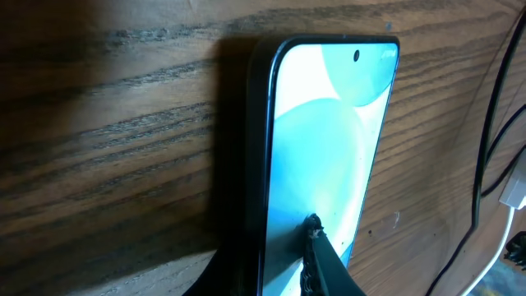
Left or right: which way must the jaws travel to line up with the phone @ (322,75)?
The lateral correction needed for the phone @ (322,75) is to the right.

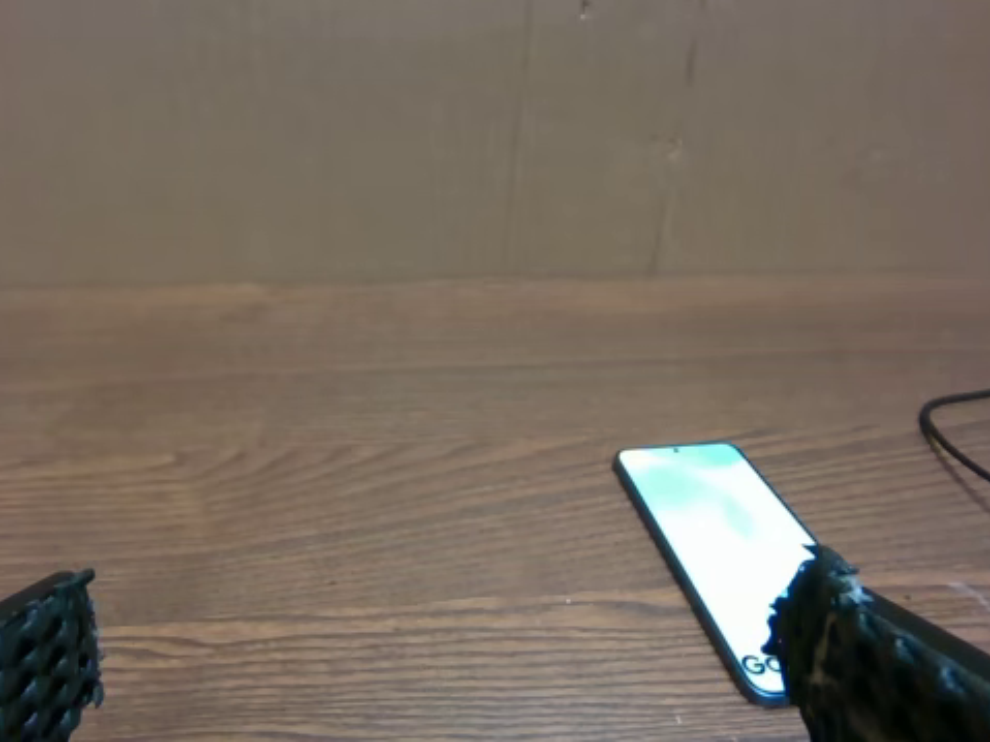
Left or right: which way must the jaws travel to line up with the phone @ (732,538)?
The lateral correction needed for the phone @ (732,538) is to the right.

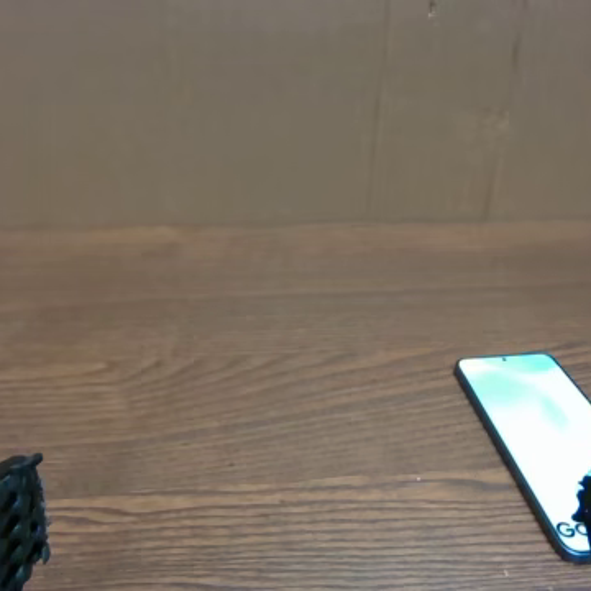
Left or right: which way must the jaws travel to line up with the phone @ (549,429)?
The lateral correction needed for the phone @ (549,429) is to the right.

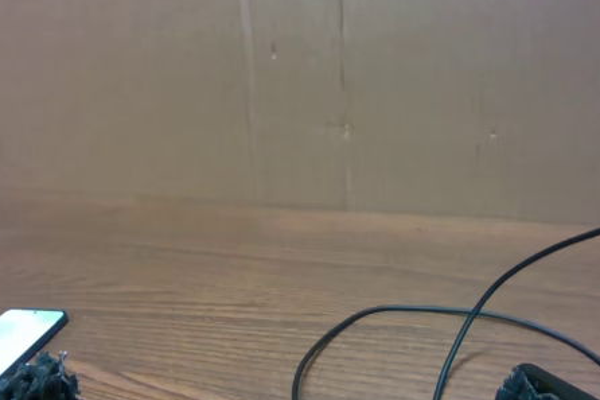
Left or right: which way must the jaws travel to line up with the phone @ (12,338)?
The lateral correction needed for the phone @ (12,338) is to the left.

